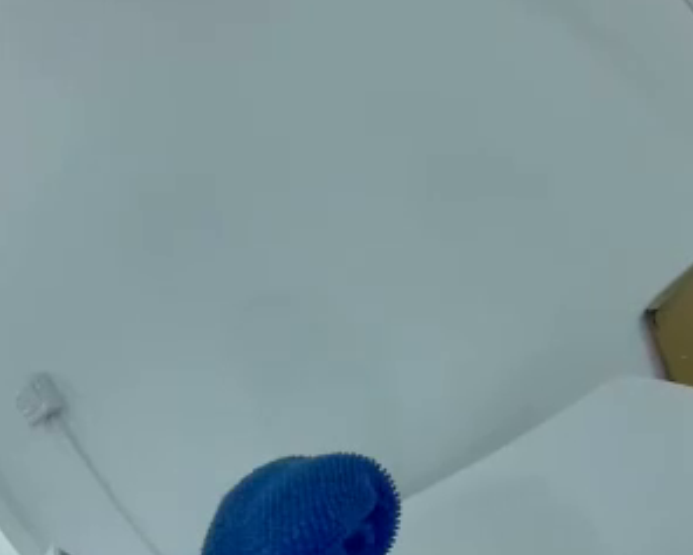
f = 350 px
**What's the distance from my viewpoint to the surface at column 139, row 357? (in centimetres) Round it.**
Close to 55cm.

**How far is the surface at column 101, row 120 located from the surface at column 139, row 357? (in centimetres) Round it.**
Estimated: 46cm.

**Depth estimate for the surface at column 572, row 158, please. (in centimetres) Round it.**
Maybe 63cm.

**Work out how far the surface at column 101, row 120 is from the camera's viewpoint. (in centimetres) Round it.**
Close to 60cm.

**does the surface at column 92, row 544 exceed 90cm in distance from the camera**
No

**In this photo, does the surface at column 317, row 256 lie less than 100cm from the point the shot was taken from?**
Yes

